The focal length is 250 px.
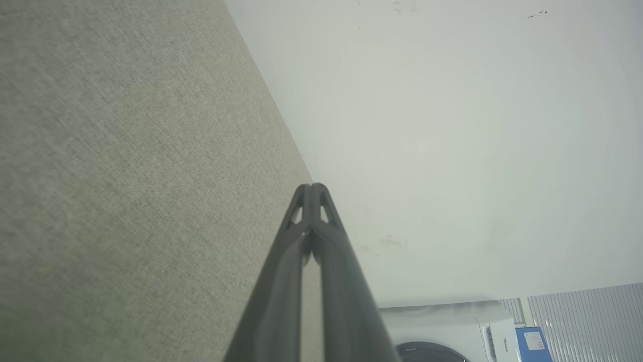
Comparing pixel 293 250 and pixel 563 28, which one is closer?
pixel 293 250

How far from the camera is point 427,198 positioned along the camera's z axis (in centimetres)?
77.4

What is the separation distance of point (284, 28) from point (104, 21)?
1.357 ft

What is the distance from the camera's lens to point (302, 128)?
64.7cm

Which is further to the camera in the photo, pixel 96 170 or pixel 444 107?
pixel 444 107

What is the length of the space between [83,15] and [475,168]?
81.8 centimetres

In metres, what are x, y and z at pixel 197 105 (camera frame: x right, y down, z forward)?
(-0.112, -0.060, 0.223)

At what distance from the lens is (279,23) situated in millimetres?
508

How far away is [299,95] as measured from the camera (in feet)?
1.953

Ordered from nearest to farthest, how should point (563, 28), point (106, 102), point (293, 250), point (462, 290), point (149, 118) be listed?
1. point (293, 250)
2. point (106, 102)
3. point (149, 118)
4. point (563, 28)
5. point (462, 290)

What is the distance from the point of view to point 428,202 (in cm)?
78.4

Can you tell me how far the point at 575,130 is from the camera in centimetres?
61.4

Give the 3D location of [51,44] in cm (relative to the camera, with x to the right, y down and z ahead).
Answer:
(-14.6, -6.9, 12.4)

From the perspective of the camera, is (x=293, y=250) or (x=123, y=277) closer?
(x=293, y=250)

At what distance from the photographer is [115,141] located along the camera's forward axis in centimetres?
14.7

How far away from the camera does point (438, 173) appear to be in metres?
0.715

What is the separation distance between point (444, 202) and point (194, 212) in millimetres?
773

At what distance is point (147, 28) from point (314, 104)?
439 millimetres

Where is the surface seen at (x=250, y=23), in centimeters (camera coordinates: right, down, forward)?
(-14.5, -30.8, 50.9)

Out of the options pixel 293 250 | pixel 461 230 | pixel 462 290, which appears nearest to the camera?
pixel 293 250

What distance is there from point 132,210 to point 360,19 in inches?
20.45

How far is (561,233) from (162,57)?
3.667ft

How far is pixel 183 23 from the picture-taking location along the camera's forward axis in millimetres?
233
